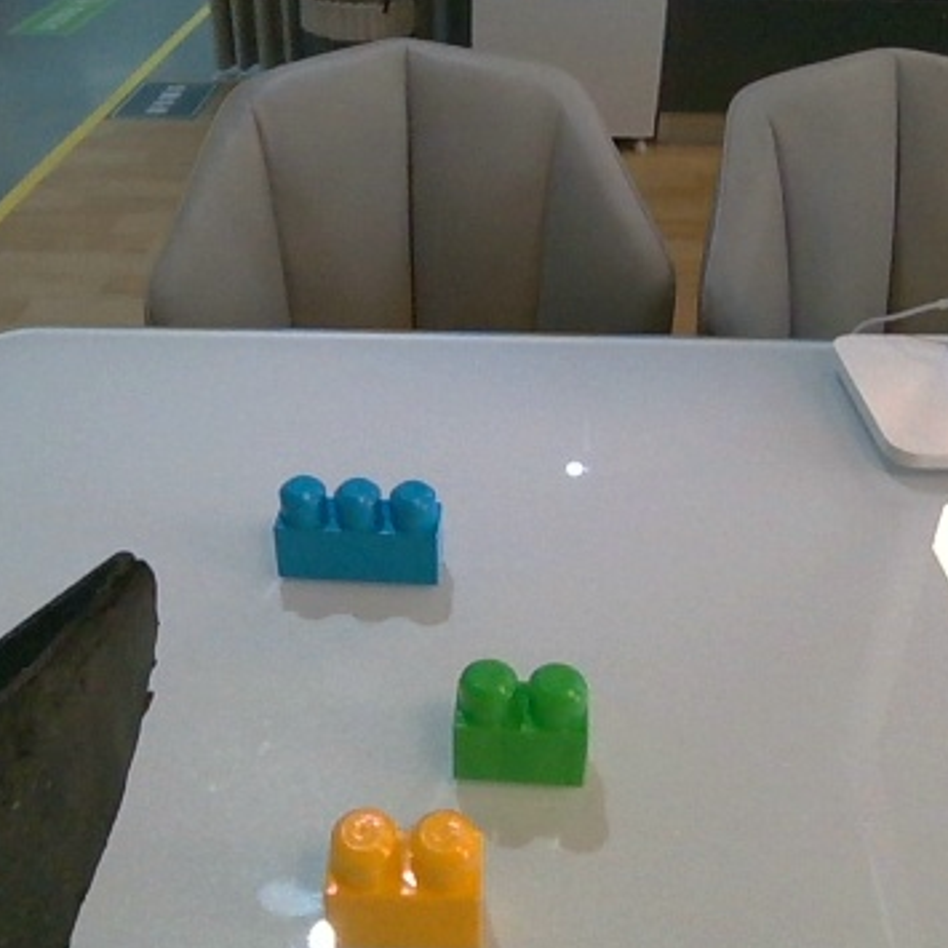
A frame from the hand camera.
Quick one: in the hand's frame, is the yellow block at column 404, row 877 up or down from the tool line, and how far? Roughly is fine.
The up/down move of the end effector in its own frame that lines it up with the yellow block at column 404, row 877 is 31 cm down.

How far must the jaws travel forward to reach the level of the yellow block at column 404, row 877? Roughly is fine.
The forward distance from the fingertips along the tool axis to the yellow block at column 404, row 877 is 19 cm.

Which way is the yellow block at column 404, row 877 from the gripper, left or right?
For alignment with the yellow block at column 404, row 877, the direction of travel is left.

